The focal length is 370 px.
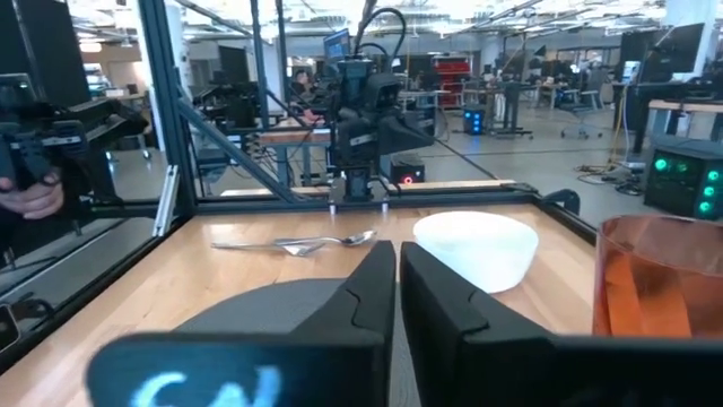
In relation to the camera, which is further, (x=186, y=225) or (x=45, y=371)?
(x=186, y=225)

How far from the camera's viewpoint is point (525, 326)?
6.1 cm

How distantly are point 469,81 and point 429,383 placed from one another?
192.37 inches

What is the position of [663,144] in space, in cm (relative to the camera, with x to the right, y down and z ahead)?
(222.5, -41.9, 266.1)

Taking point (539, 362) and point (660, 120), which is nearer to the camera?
point (539, 362)

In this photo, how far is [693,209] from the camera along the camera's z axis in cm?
242.9

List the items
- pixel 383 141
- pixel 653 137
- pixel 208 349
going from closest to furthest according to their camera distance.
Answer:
pixel 208 349 → pixel 383 141 → pixel 653 137

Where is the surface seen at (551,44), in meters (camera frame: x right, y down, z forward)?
(2.338, -1.913, 4.441)

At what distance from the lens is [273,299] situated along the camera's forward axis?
453 millimetres

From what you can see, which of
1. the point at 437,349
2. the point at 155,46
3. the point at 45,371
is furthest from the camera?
the point at 155,46

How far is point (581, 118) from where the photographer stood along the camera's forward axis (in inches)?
176.22

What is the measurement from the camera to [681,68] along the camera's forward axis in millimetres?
2822

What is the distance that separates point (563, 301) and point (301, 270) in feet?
1.128

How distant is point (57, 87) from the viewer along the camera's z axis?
2439mm

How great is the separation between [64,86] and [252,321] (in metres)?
2.989

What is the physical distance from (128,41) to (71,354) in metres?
4.408

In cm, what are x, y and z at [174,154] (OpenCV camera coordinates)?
(-37.2, -9.4, 72.9)

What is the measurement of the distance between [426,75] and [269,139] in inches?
122.82

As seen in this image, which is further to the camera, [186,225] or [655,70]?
[655,70]

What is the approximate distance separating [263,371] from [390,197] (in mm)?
783

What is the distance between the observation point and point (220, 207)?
779 mm

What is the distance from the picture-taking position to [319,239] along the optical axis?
2.100 feet

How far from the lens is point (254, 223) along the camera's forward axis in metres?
0.729
